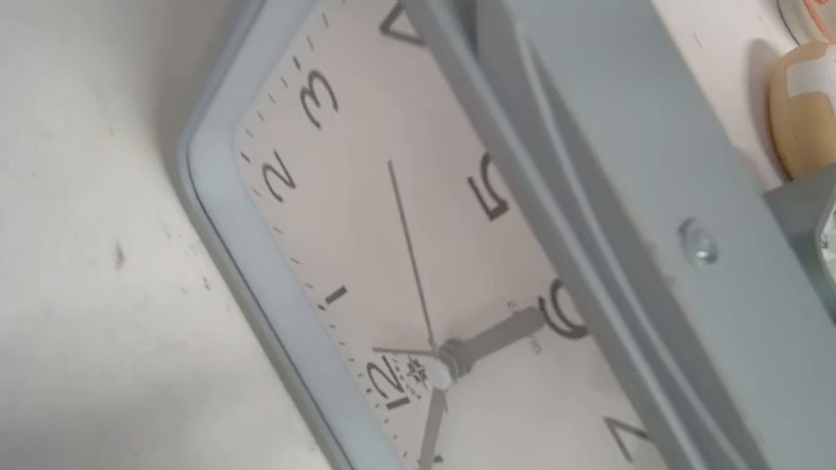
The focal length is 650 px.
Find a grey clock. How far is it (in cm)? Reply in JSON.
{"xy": [478, 207], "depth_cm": 11.1}
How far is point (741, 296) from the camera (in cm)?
10.8
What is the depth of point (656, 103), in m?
0.11
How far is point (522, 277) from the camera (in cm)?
11.1
